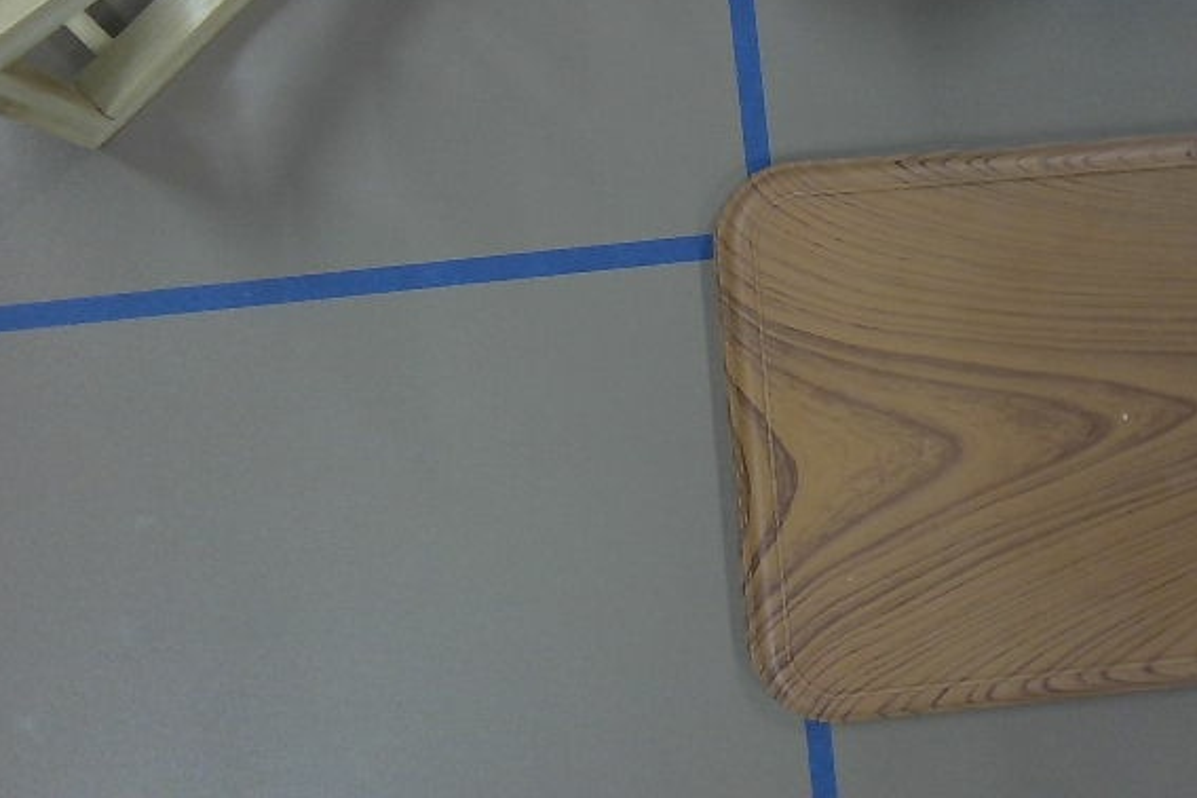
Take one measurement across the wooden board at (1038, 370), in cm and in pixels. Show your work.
Actual size ≈ 21.1 cm
Edge pixels: (1022, 153), (1063, 694)
Size in pixels = √((1063 − 1022)² + (694 − 153)²) = 543 px
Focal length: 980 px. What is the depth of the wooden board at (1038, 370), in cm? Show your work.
Distance = focal length × actual size / size in pixels = 980 × 21.1 / 543 = 38.1 cm
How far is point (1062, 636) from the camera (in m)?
0.380
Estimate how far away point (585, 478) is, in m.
0.388
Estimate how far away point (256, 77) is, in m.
0.386
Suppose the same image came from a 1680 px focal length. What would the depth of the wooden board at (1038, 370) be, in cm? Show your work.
Distance = focal length × actual size / size in pixels = 1680 × 21.1 / 543 = 65.3 cm
